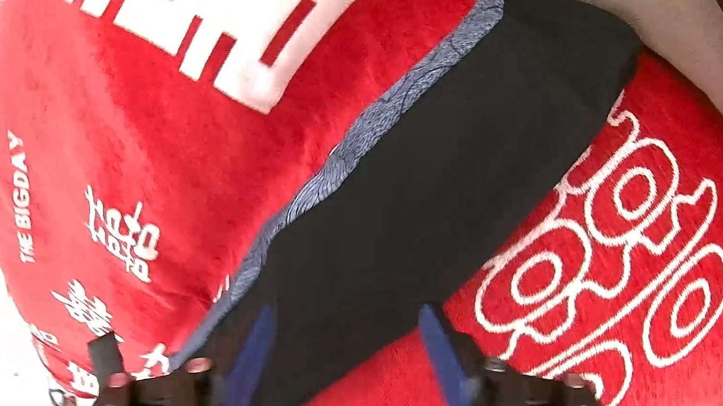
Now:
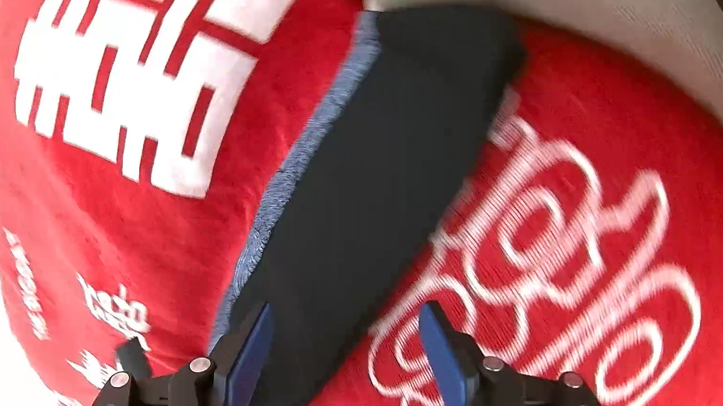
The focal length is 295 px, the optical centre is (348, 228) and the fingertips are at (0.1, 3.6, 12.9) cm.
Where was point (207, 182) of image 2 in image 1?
[277, 97]
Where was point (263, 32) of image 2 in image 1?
out of view
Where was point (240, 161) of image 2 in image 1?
[318, 85]
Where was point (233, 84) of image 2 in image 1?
[335, 4]
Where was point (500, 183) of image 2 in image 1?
[614, 153]
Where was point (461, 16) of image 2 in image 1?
[592, 16]
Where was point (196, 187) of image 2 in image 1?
[262, 100]
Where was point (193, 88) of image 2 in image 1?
out of view
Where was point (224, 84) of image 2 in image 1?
[326, 2]
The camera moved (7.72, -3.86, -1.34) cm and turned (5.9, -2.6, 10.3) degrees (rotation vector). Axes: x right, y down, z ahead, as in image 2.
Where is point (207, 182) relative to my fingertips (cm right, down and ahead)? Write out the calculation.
Match in image 1: (277, 97)
Lens distortion: too large to triangulate
Estimated depth ≈ 30.1 cm
Right of the camera ≈ -15.8 cm
Down from the camera ≈ -5.2 cm
From the fingertips = (right, down, depth) - fingertips = (-15.8, -5.2, 30.1) - (0.1, 3.6, 12.9) = (-15.9, -8.8, 17.2) cm
Is that point where the fingertips would close? no
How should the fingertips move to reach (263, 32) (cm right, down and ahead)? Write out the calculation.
Match in image 1: out of view, so can't triangulate
Estimated depth ≈ 22.5 cm
Right of the camera ≈ -8.0 cm
Down from the camera ≈ -18.6 cm
From the fingertips = (right, down, depth) - fingertips = (-8.0, -18.6, 22.5) - (0.1, 3.6, 12.9) = (-8.1, -22.2, 9.6) cm
Is that point where the fingertips would close? no
